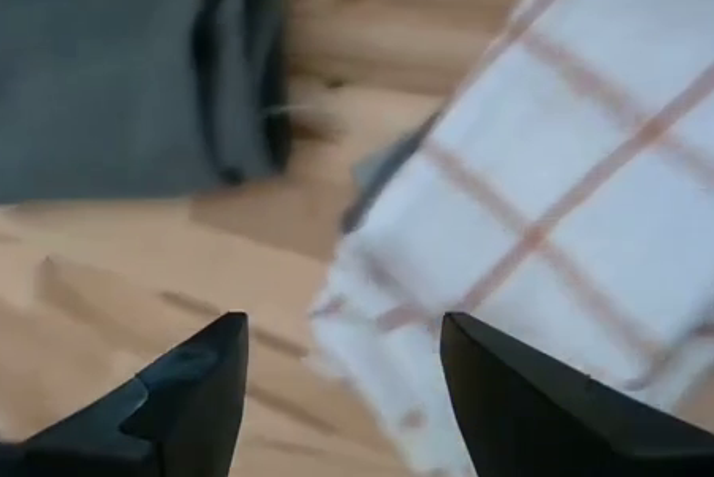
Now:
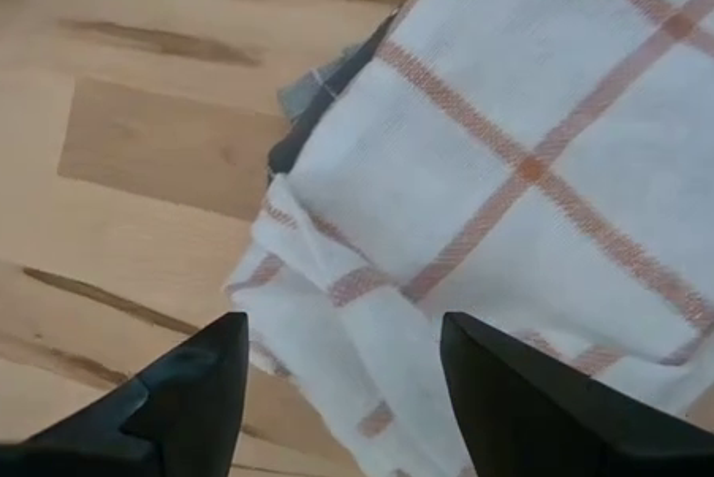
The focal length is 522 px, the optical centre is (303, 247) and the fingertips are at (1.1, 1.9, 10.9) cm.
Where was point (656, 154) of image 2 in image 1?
[626, 229]
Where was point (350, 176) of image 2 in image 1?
[399, 237]
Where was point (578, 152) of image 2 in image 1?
[568, 225]
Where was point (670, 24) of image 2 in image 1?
[640, 133]
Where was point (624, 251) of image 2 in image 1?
[601, 299]
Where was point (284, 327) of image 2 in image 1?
[349, 346]
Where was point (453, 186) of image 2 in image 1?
[475, 247]
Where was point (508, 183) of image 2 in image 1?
[517, 248]
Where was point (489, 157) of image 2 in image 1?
[502, 228]
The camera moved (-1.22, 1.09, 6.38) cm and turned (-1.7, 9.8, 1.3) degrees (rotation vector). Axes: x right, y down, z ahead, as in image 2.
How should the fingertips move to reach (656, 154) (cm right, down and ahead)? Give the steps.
Same point in image 1: (626, 229)
Lens distortion: small
Corrected for the turn = (626, 229) rotated by (1.7, -9.8, -1.3) degrees = (513, 210)
Disparity in x = 513 - 656 = -143 px
Pixels from centre = 513 - 303 = 210 px
Depth = (focal length × move right - pixels from centre × move ahead) / disparity = (522 × (-1.22) - 210 × 6.38) / (-143) = (-636.84 - 1339.8) / (-143) = -1976.64 / (-143) = 13.8 cm
Right of the camera = (x - centre x) × depth / focal length = (656 - 303) × 13.8 / 522 = 9.3 cm
Down from the camera = (y - centre y) × depth / focal length = (154 - 247) × 13.8 / 522 = -2.5 cm
Offset = (right, down, depth) - fingertips = (9.3, -2.5, 13.8) - (1.1, 1.9, 10.9) = (8.2, -4.4, 2.9) cm
Between the fingers? no
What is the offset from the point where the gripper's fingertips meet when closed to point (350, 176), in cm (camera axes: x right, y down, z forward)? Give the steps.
Same point in image 1: (399, 237)
Lens distortion: small
Corrected for the turn = (399, 237) rotated by (1.7, -9.8, -1.3) degrees = (308, 221)
Disparity in y = 221 - 176 = 45 px
Pixels from centre = 221 - 247 = -26 px
Depth = (focal length × move down - pixels from centre × move ahead) / disparity = (522 × 1.09 - (-26) × 6.38) / 45 = (568.98 - (-165.88)) / 45 = 734.86 / 45 = 16.3 cm
Right of the camera = (x - centre x) × depth / focal length = (350 - 303) × 16.3 / 522 = 1.5 cm
Down from the camera = (y - centre y) × depth / focal length = (176 - 247) × 16.3 / 522 = -2.2 cm
Offset = (right, down, depth) - fingertips = (1.5, -2.2, 16.3) - (1.1, 1.9, 10.9) = (0.4, -4.1, 5.4) cm
Between the fingers? no
